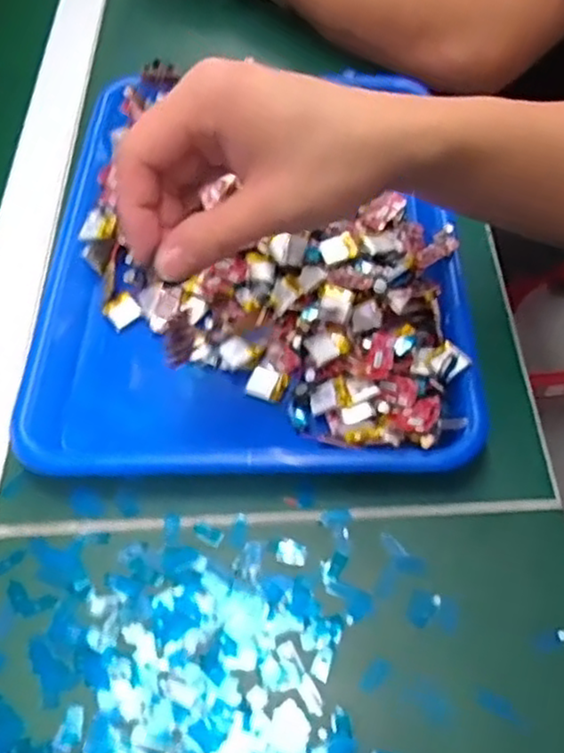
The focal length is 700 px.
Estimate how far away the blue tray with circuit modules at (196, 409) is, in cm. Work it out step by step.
Opposite edges: (10, 425), (489, 422)
True size ~ 30.7 cm
Size in the image = sqrt((489 - 10)**2 + (425 - 422)**2) = 479 px
Depth = focal length * true size / size in the image = 700 * 30.7 / 479 = 44.9 cm
